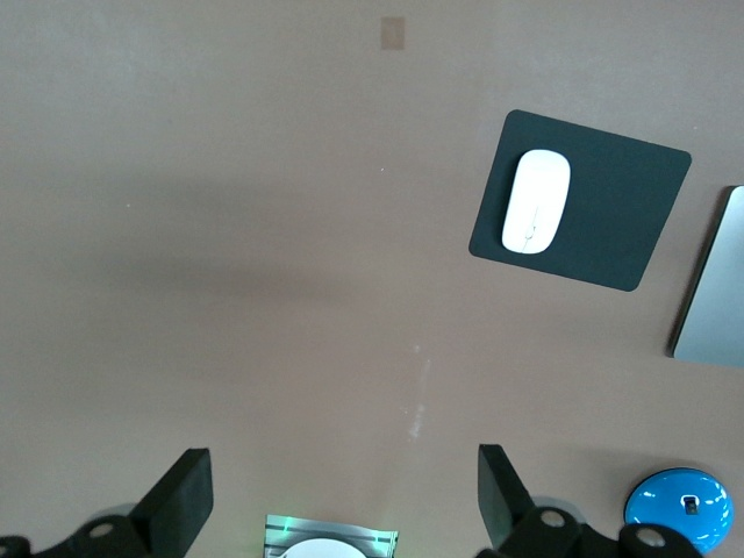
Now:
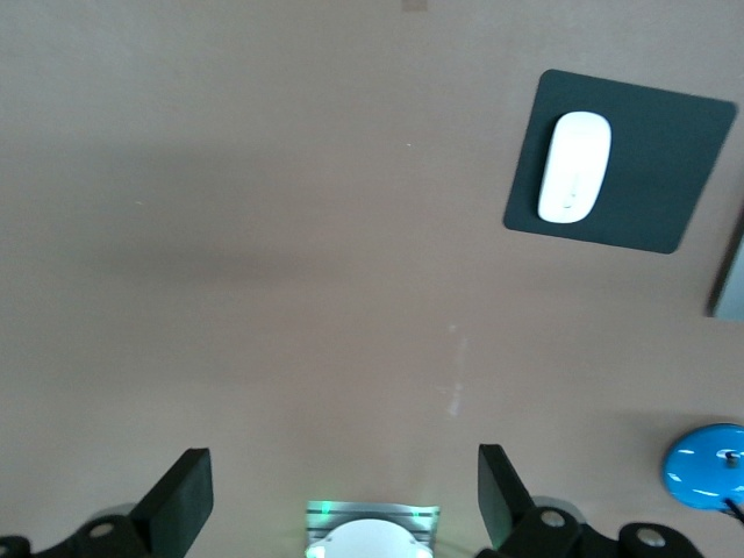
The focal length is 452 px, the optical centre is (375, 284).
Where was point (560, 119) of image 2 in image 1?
[524, 155]
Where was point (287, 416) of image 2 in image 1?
[252, 425]
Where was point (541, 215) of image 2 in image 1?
[504, 244]
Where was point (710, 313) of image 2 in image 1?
[671, 353]
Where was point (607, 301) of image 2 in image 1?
[569, 334]
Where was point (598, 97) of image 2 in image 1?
[559, 137]
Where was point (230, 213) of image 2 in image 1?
[212, 221]
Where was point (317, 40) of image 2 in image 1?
[303, 69]
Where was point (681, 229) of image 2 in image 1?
[641, 268]
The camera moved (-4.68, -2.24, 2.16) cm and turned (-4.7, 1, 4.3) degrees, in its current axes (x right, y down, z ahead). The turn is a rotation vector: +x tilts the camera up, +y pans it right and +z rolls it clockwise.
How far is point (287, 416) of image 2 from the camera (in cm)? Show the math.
Match in image 1: (252, 425)
Lens distortion: small
Without the rotation = (252, 425) rotated by (4.7, -1, -4.3) degrees = (256, 395)
Disparity in x = 256 - 287 = -31 px
Pixels from centre = 256 - 375 = -119 px
Depth = (focal length · move right - pixels from centre · move ahead) / disparity = (452 · (-4.68) - (-119) · 2.16) / (-31) = (-2115.36 - (-257.04)) / (-31) = -1858.32 / (-31) = 59.9 cm
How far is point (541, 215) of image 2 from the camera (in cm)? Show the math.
Match in image 1: (504, 244)
Lens distortion: small
Without the rotation = (504, 244) rotated by (4.7, -1, -4.3) degrees = (492, 197)
Disparity in x = 492 - 541 = -49 px
Pixels from centre = 492 - 375 = 117 px
Depth = (focal length · move right - pixels from centre · move ahead) / disparity = (452 · (-4.68) - 117 · 2.16) / (-49) = (-2115.36 - 252.72) / (-49) = -2368.08 / (-49) = 48.3 cm
